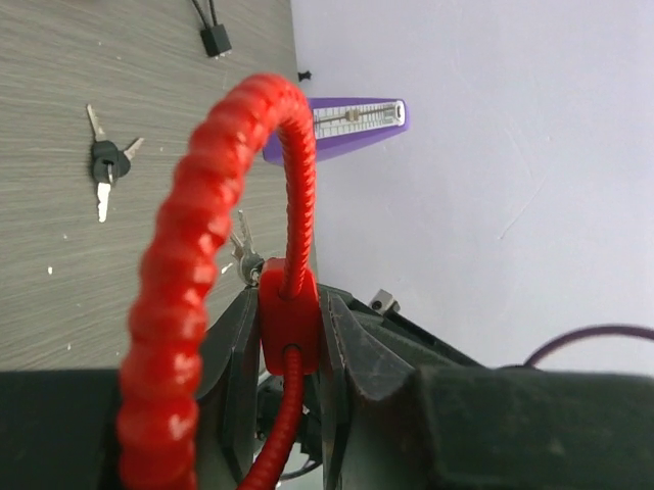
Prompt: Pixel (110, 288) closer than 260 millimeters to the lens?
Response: nope

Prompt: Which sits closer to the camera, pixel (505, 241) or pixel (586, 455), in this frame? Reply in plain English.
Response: Closer: pixel (586, 455)

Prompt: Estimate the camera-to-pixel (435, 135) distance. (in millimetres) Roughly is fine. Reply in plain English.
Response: Pixel (435, 135) sits about 751 millimeters away.

